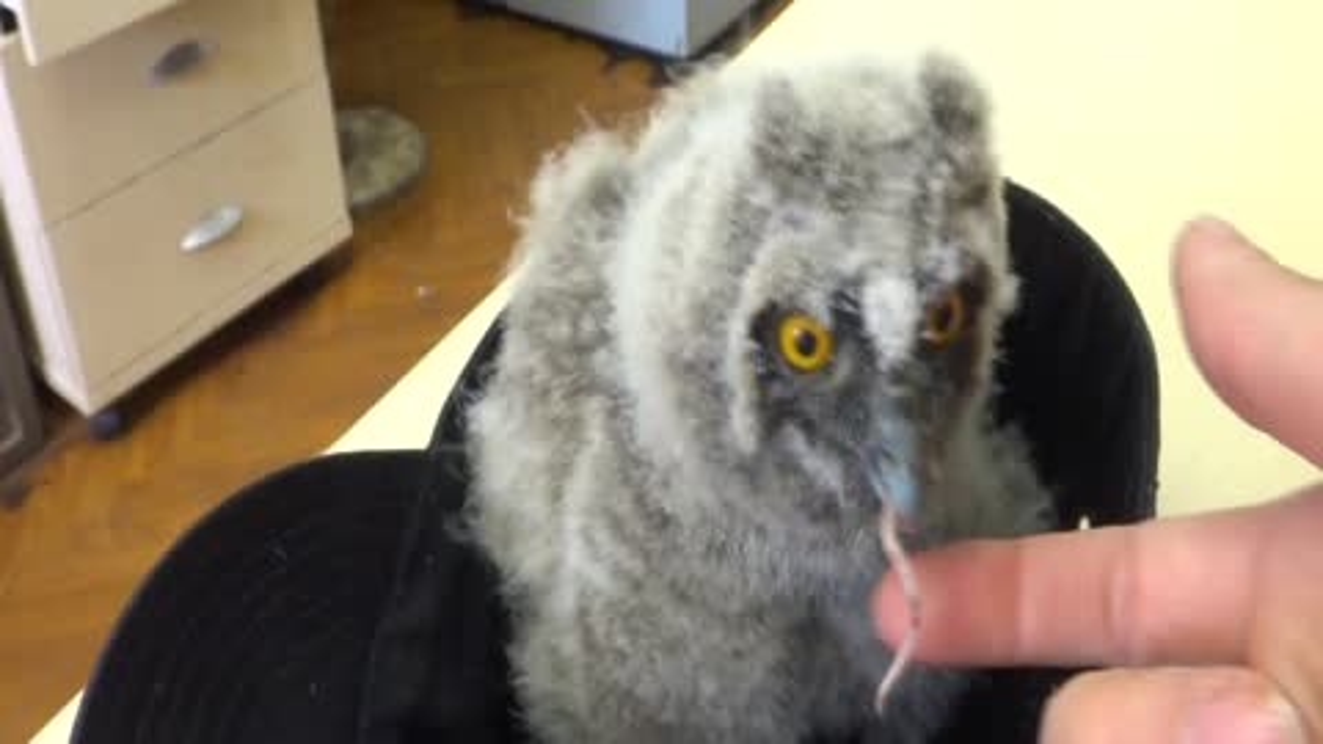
Question: Find the distance between the wooden drawer unit at <224, 227> and the camera. [metres]
Answer: 2.85

